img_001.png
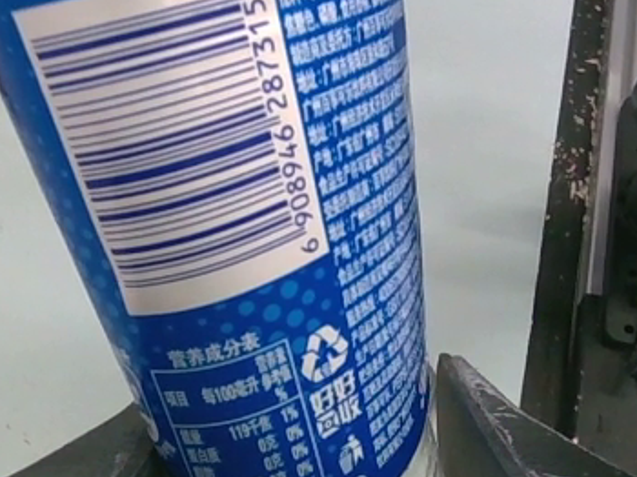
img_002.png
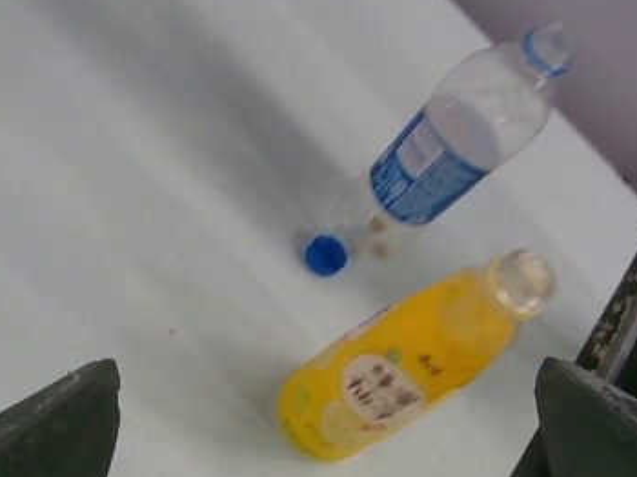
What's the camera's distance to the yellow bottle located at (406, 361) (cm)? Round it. 36 centimeters
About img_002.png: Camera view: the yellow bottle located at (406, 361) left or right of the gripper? right
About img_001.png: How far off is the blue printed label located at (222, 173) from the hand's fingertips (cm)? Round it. 8 centimeters
